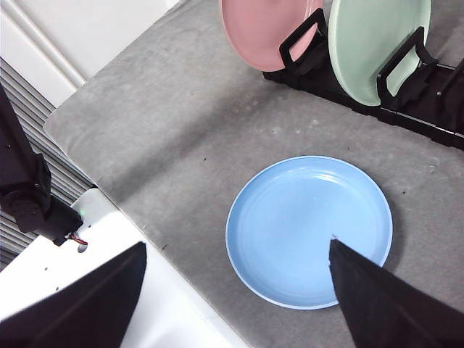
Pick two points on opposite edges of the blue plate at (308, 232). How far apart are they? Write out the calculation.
True size: about 19.9 cm
Edge pixels: (244, 282), (370, 177)
Size in pixels = sqrt((370 - 244)^2 + (282 - 177)^2) = 164 px
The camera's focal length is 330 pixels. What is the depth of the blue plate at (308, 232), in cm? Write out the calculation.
Depth = focal length * true size / size in pixels = 330 * 19.9 / 164 = 40.0 cm
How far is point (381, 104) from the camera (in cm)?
45.2
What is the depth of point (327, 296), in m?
0.354
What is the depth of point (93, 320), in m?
0.086
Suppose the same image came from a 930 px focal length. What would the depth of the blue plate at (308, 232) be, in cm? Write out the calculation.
Depth = focal length * true size / size in pixels = 930 * 19.9 / 164 = 112.8 cm
